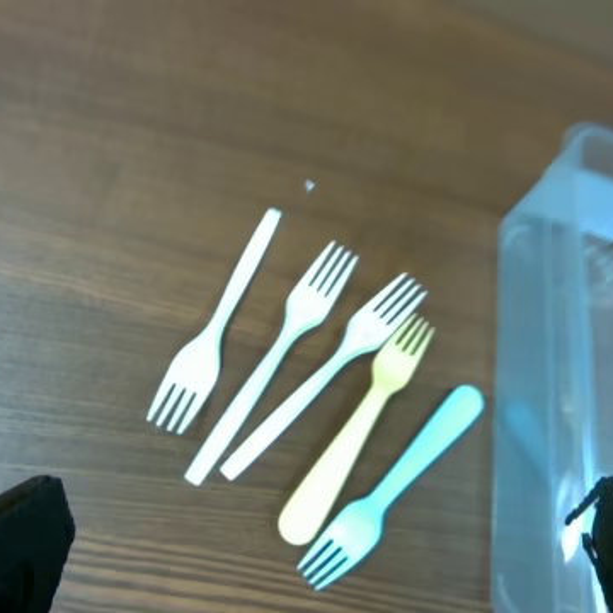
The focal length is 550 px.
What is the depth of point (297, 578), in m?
0.293
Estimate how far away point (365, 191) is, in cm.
41.0
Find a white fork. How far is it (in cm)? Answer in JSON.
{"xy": [317, 292], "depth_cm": 36.2}
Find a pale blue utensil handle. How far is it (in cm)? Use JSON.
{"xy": [460, 409], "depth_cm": 35.4}
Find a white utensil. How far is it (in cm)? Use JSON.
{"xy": [188, 383], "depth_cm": 31.3}
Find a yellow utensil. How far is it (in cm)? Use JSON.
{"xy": [312, 499], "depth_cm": 30.2}
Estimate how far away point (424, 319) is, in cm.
38.1
